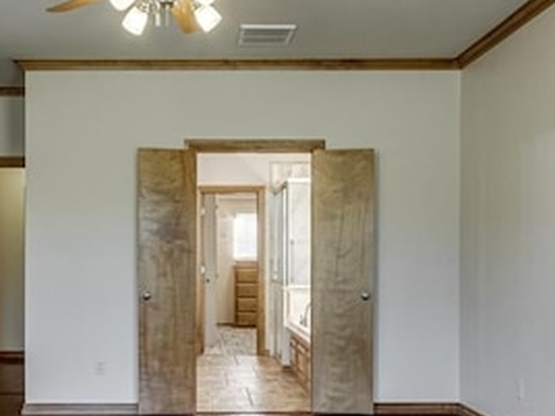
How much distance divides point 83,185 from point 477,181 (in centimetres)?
291

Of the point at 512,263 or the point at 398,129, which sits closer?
the point at 512,263

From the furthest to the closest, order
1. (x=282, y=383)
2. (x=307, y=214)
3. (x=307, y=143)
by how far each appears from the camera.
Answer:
(x=307, y=214) > (x=282, y=383) > (x=307, y=143)

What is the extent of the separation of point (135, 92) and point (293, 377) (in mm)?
3377

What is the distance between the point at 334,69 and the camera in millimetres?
5247

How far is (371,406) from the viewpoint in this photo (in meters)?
5.00

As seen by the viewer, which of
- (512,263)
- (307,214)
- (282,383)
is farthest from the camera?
(307,214)

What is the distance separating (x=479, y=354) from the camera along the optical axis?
4.84 metres

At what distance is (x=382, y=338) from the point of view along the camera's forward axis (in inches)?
201

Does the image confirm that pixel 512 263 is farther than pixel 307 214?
No

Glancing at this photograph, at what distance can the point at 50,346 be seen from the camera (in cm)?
478

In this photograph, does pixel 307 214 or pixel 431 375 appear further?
pixel 307 214

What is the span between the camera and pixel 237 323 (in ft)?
37.9

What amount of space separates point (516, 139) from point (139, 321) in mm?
2878

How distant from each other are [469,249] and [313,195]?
121 cm

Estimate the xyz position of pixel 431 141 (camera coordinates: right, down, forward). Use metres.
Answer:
(1.16, -0.49, 5.32)

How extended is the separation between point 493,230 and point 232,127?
2021 mm

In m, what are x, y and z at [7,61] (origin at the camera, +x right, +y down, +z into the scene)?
(-2.05, -1.10, 4.86)

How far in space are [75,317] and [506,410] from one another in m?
3.10

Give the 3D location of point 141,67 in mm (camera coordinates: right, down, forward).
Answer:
(-1055, -1064, 5036)

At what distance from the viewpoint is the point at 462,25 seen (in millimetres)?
4591

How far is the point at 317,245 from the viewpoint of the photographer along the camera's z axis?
5.06 m

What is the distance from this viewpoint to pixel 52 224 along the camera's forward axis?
16.0ft
